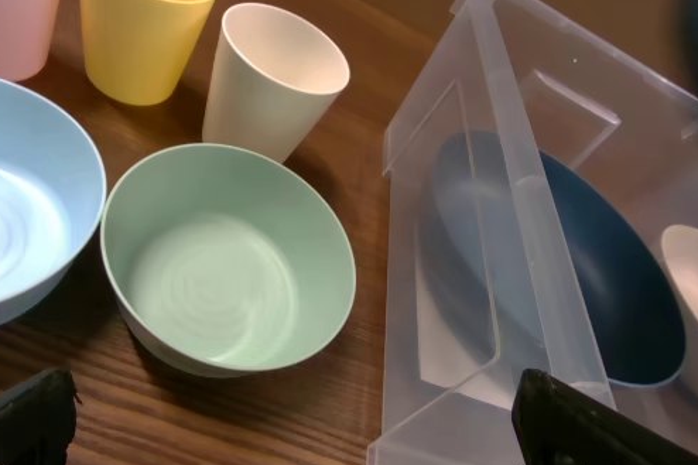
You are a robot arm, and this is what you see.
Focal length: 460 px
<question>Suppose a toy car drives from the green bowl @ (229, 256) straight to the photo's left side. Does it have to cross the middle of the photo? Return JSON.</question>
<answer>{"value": "no"}</answer>
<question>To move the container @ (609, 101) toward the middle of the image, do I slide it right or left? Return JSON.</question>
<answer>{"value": "left"}</answer>
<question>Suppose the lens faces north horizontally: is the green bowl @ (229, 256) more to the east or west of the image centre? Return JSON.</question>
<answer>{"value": "west"}</answer>
